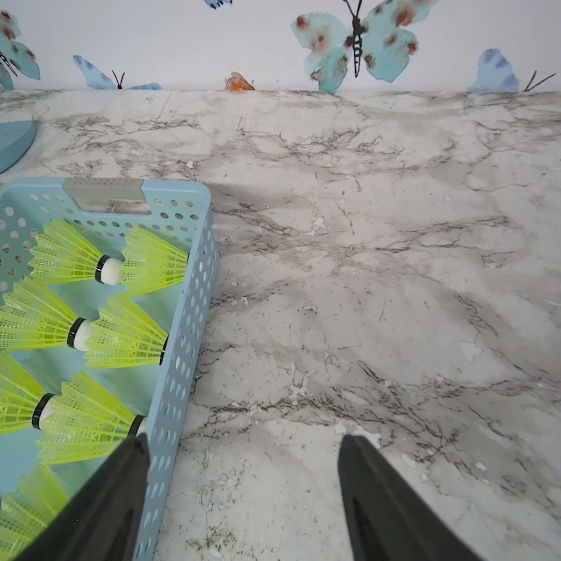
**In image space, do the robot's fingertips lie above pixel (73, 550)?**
Yes.

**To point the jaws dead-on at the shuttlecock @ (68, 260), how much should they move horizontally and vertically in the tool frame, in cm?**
Left: 15.9 cm / down: 3.0 cm.

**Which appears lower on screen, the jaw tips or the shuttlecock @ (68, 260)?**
The jaw tips.

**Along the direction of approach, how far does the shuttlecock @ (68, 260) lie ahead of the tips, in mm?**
209 mm.

